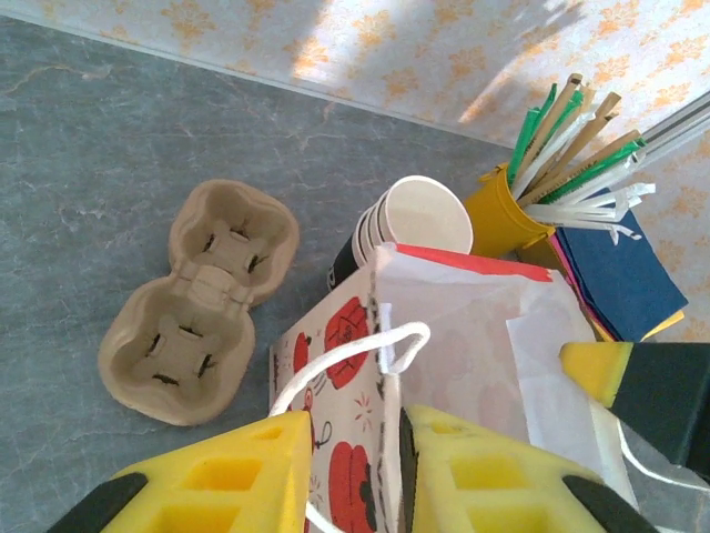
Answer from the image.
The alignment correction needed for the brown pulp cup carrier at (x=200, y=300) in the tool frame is 13 cm to the left and 11 cm down.
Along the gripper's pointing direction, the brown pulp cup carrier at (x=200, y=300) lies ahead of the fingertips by 24 cm.
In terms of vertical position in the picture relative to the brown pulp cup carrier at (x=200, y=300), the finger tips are further down.
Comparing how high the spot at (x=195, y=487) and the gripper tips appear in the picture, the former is lower.
